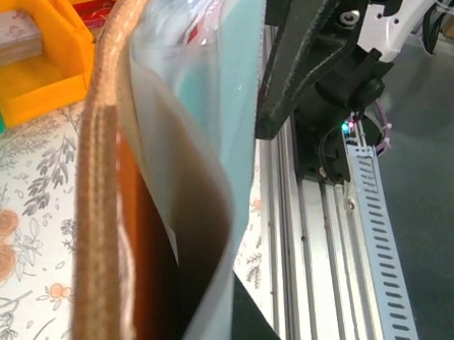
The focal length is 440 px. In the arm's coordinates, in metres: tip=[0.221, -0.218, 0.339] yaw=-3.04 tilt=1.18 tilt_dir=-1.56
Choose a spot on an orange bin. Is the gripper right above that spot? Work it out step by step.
Orange bin: at (48, 91)
Spot straight below the gripper: (186, 275)
Offset right in the picture ≈ -0.100 m
Offset up in the picture ≈ 0.320 m
Picture right, in the arm's axes = (cos(yaw), sin(yaw)) = (cos(-3.04), sin(-3.04)) = (-0.995, -0.101)
Picture up, in the arm's axes = (-sin(yaw), cos(yaw)) = (0.101, -0.995)
Move = offset right × picture right + offset up × picture up = -0.100 × (-0.995, -0.101) + 0.320 × (0.101, -0.995) = (0.132, -0.308) m
Target = tip + move = (0.221, -0.218) + (0.132, -0.308) = (0.353, -0.526) m
Distance to move = √(0.132² + (-0.308)²) = 0.335 m
Lined up (within 0.02 m)? 0.335 ≥ 0.02, so no
